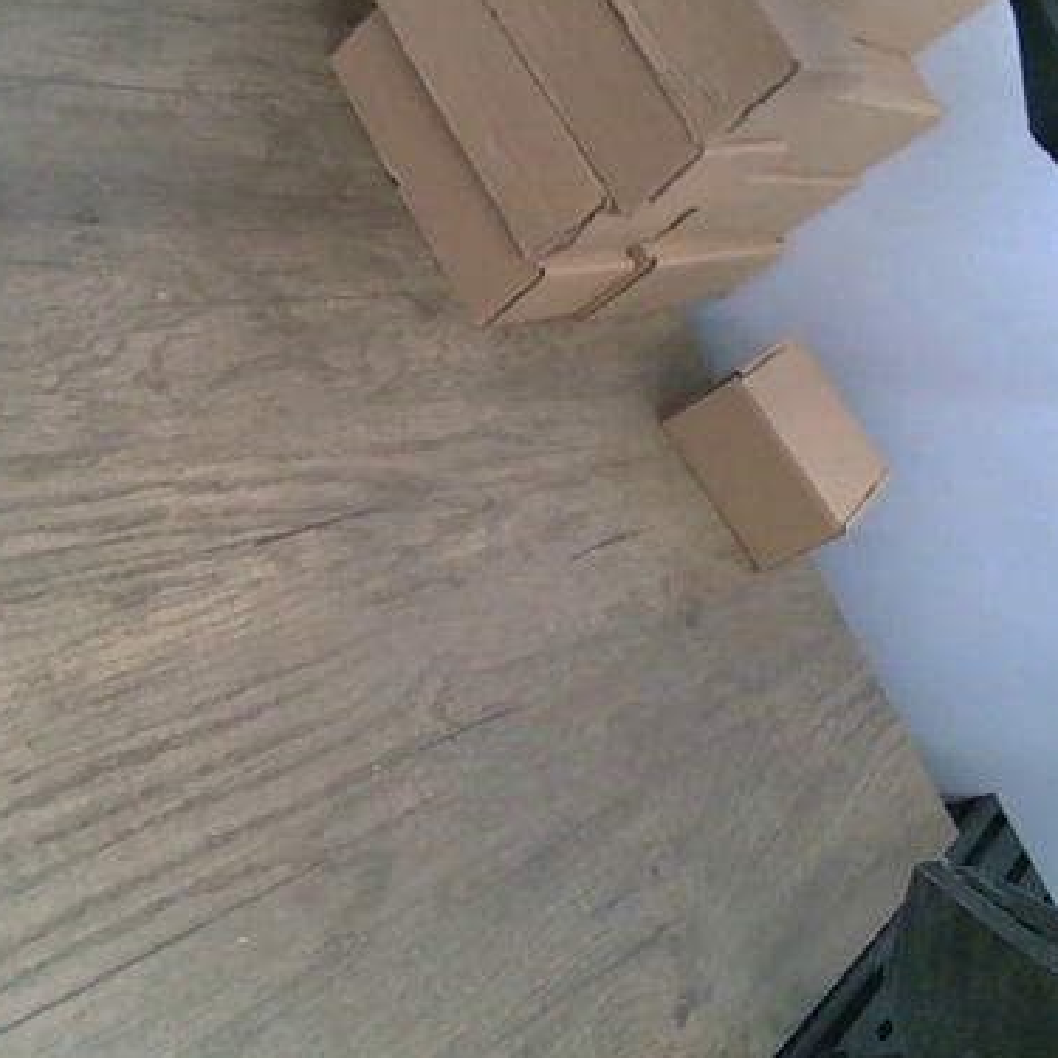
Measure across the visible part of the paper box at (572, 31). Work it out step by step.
True span ≈ 4.8 cm
Edge pixels: (525, 61), (611, 7)
Span in the image = √((611 - 525)² + (61 - 7)²) = 102 px
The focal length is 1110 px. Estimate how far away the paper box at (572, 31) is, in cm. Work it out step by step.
Distance = focal length × true span / span in the image = 1110 × 4.8 / 102 = 52.2 cm
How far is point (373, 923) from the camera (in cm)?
40.7
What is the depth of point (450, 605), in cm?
50.2
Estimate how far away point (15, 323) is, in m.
0.425
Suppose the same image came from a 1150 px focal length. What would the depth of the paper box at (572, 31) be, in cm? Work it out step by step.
Distance = focal length × true span / span in the image = 1150 × 4.8 / 102 = 54.1 cm
